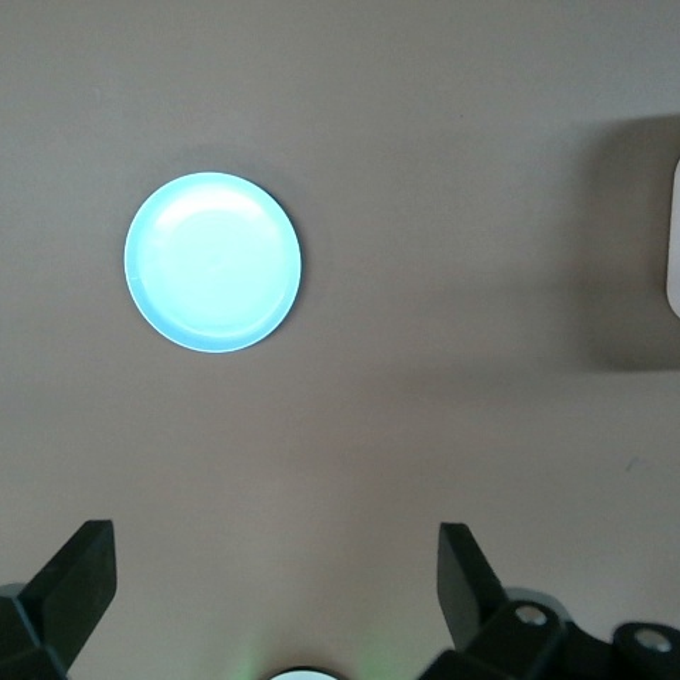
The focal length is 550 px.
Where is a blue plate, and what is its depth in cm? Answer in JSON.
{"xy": [213, 265], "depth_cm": 57.8}
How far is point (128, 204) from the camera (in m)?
0.575
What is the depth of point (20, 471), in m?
0.651
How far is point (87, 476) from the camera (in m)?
0.647
